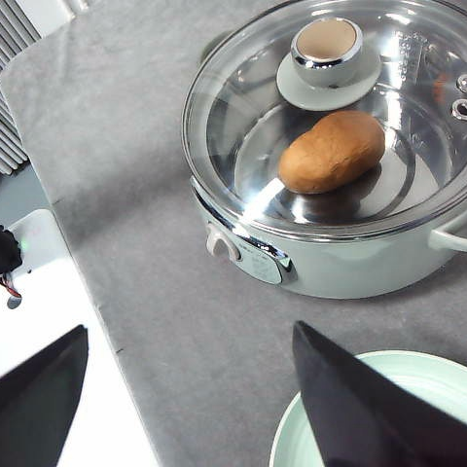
For my lab report, what is the width of the potato? Reply in plain English.
Answer:
2 inches wide.
Say the depth of the potato. Reply in plain English.
Answer:
Approximately 14 inches.
